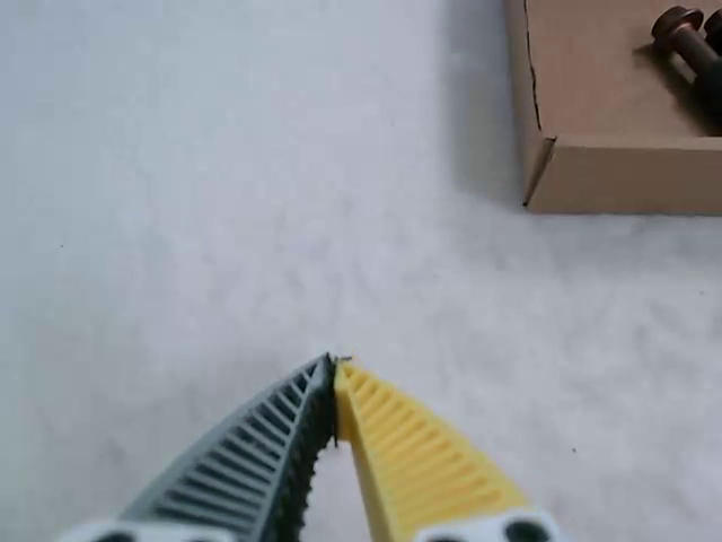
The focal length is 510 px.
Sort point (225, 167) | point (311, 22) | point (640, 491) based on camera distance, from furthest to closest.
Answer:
point (311, 22) → point (225, 167) → point (640, 491)

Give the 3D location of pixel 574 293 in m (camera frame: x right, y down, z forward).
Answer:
(0.076, 0.008, 0.184)

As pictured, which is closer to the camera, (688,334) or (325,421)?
(325,421)

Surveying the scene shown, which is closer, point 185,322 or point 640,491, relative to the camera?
point 640,491

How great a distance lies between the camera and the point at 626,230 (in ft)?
0.633

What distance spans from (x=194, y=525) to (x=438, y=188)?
0.523ft

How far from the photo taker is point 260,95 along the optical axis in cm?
23.9

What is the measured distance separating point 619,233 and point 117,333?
0.631ft

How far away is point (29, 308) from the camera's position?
19.9 centimetres

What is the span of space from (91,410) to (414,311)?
0.119m

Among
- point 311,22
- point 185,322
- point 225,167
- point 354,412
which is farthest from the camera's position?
point 311,22

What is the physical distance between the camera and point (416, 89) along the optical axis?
0.233 metres

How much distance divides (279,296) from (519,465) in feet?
0.332

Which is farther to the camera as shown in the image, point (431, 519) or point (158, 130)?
point (158, 130)

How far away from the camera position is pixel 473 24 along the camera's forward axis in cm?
24.8

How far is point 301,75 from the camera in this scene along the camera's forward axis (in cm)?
24.3

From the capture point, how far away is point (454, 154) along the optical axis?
0.706ft

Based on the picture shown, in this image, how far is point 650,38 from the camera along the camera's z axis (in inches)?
9.03

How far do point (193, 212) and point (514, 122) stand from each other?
14.2cm

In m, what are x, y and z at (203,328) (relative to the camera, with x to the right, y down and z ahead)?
(-0.059, 0.021, 0.190)

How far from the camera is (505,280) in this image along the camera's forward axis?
0.617 feet

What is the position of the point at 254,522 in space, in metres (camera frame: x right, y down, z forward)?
(-0.017, 0.039, 0.079)

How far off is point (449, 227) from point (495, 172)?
0.032 m
